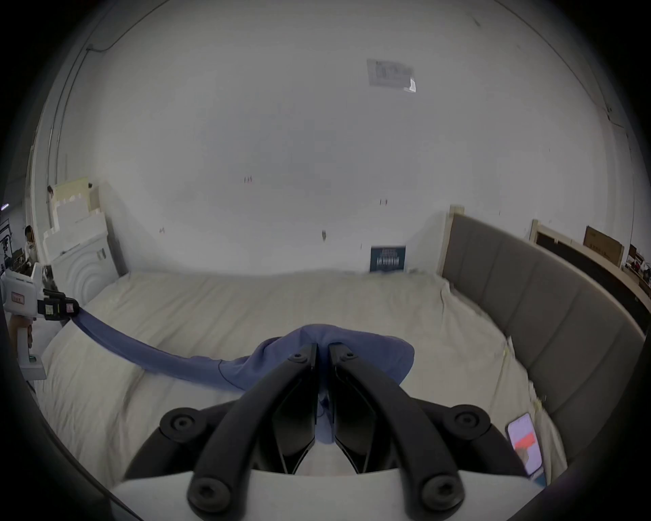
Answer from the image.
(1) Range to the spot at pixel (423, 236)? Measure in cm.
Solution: The depth is 86.8 centimetres.
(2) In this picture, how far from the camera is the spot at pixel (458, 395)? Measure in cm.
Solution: Close to 28.8 centimetres.
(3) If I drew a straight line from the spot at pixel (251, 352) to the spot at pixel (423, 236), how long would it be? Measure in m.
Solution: Straight line: 0.876 metres.
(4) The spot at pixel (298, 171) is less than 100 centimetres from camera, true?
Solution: Yes.
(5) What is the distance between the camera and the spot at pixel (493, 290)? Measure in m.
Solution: The depth is 0.459 metres.
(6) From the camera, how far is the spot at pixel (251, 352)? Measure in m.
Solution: About 0.462 metres.
